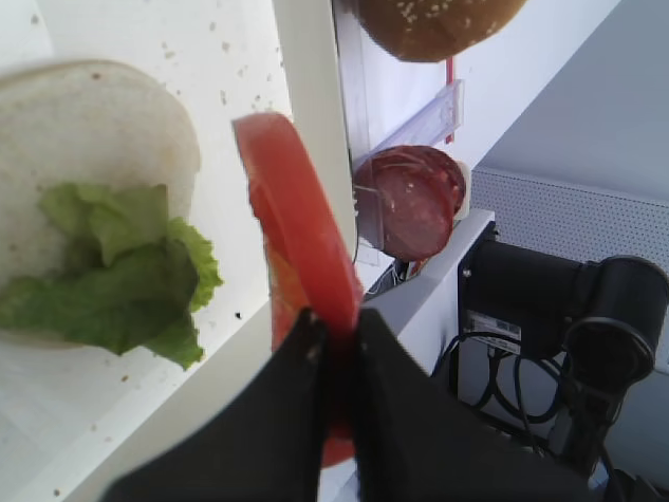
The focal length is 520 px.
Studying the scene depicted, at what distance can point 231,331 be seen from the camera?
24.8cm

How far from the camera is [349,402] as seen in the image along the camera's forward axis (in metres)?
0.11

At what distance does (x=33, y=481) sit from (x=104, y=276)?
88 mm

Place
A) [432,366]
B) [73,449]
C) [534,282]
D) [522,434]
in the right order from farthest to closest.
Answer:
[522,434] → [432,366] → [534,282] → [73,449]

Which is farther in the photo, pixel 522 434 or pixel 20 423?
pixel 522 434

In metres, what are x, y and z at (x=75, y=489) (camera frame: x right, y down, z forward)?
(-0.095, 0.087, 0.196)

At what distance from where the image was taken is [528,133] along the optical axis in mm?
1668

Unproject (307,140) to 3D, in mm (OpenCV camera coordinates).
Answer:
(-13, -54, 249)

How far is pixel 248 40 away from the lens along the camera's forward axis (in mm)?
207

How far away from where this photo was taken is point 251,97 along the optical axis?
0.22m

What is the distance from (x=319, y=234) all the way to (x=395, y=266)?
31.6cm

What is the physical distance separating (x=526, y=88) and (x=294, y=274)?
538mm

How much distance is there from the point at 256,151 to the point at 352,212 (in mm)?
161

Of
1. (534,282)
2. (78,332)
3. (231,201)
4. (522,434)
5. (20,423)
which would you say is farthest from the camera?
(522,434)

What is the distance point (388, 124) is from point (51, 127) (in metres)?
0.22

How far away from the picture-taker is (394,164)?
264mm

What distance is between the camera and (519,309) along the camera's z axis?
1.453 ft

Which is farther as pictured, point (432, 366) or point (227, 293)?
point (432, 366)

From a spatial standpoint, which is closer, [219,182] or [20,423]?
[20,423]

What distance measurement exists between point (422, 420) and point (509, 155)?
1.79 metres

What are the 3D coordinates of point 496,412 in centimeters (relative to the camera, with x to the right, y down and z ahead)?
(17.0, 16.9, 55.6)

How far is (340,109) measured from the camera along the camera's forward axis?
0.23m

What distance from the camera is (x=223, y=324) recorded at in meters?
0.24
